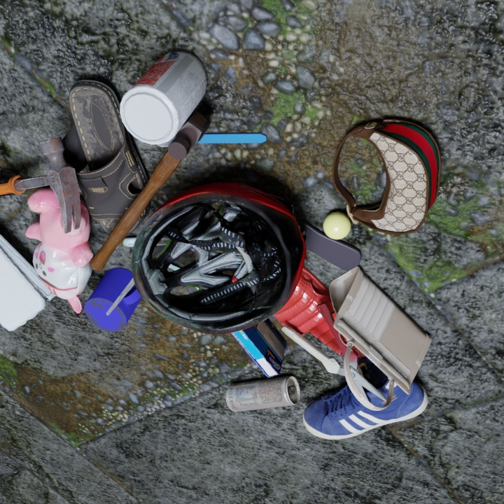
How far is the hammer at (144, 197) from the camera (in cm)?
93.5
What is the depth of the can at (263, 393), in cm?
120.9
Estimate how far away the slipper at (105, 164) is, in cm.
97.4
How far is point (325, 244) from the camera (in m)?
0.978
